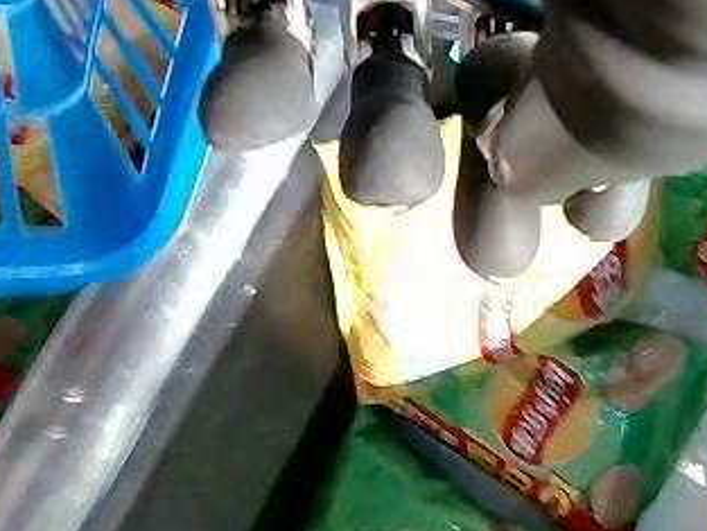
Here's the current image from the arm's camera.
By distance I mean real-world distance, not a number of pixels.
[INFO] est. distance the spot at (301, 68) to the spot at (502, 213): 4.2 centimeters.
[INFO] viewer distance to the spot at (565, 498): 46.8 centimeters.
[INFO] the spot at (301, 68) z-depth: 11.8 centimeters.
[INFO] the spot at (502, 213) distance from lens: 11.7 centimeters.
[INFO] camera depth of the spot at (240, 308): 32.6 centimeters.
